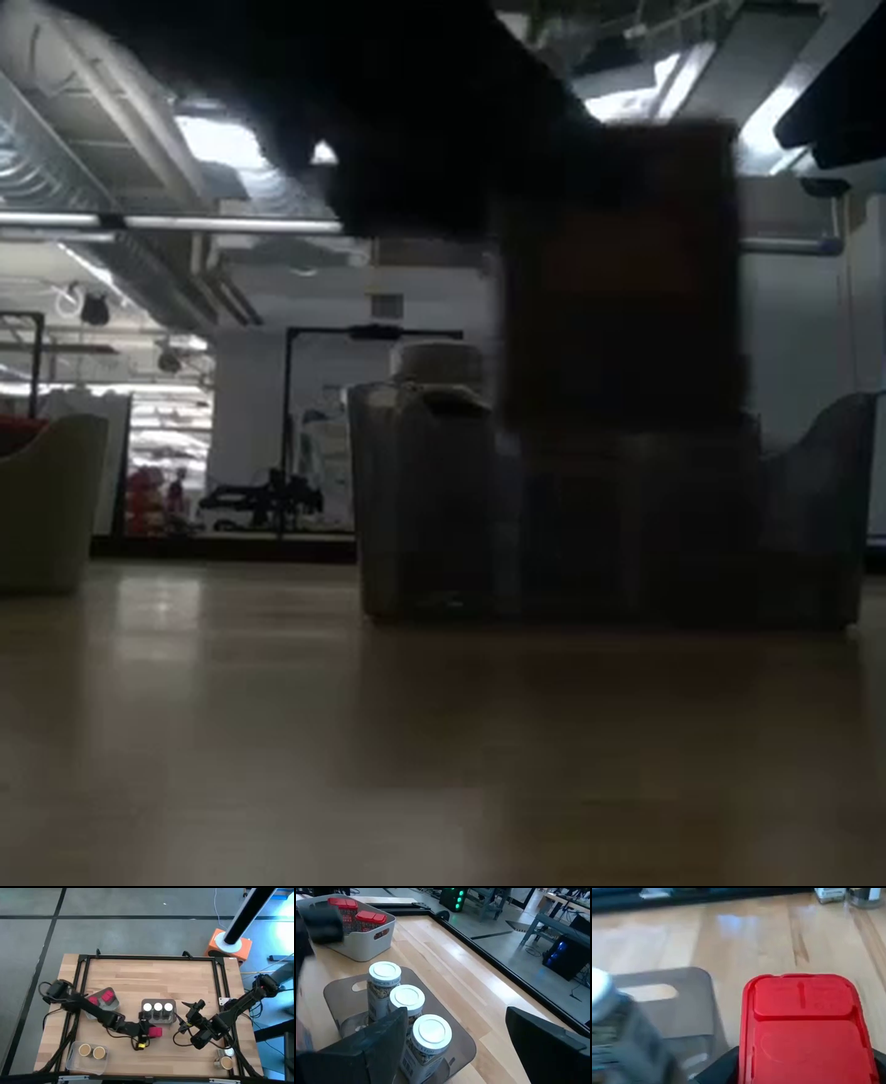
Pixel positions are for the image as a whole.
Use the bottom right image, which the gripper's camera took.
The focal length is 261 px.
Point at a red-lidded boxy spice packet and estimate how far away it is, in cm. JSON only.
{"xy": [807, 1052], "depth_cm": 8.5}
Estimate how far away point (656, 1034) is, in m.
0.223
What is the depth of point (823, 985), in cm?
10.3
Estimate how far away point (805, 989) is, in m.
0.101
